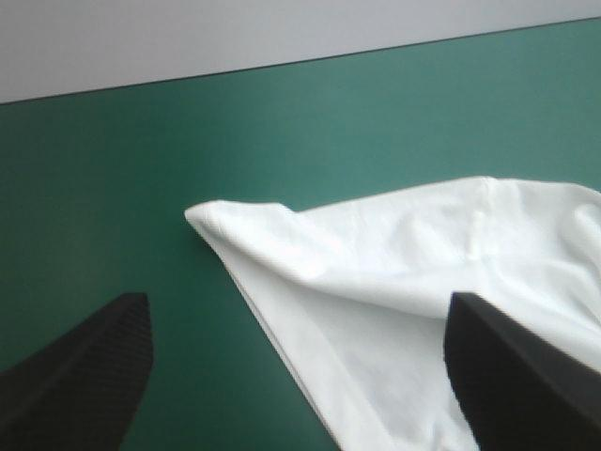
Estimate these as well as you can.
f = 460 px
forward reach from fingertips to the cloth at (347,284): 5.2 in
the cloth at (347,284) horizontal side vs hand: right
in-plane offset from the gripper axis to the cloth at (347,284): 1.1 in to the right, 2.6 in down
